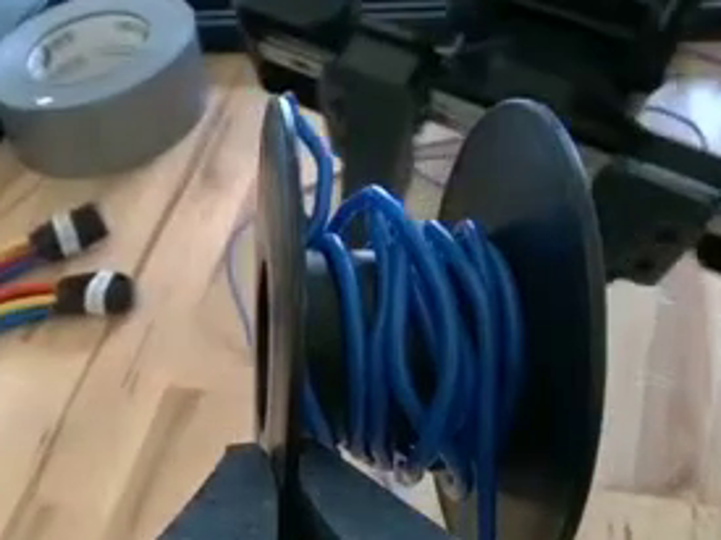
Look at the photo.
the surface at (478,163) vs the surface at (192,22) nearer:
The surface at (478,163).
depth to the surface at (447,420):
0.122 m.
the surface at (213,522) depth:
0.076 m.
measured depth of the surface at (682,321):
0.388 m.
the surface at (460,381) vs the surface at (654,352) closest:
The surface at (460,381).
